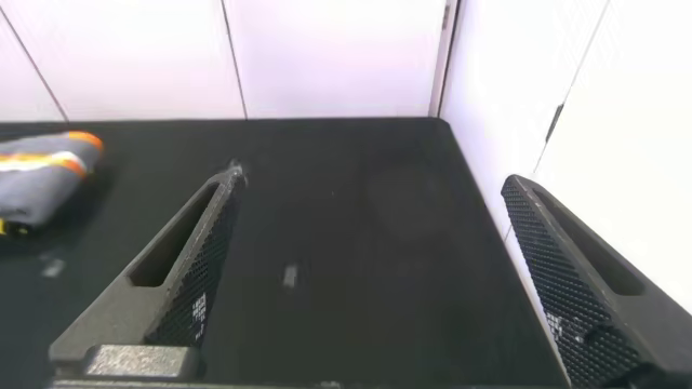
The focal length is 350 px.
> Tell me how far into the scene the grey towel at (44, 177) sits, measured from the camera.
approx. 49.7 cm
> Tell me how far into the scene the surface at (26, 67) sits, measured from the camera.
approx. 69.3 cm
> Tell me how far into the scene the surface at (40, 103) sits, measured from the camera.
approx. 73.8 cm
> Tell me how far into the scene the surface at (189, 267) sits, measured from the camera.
approx. 8.3 cm
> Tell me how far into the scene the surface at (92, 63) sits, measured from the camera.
approx. 69.2 cm
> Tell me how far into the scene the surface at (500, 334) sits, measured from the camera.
approx. 38.6 cm
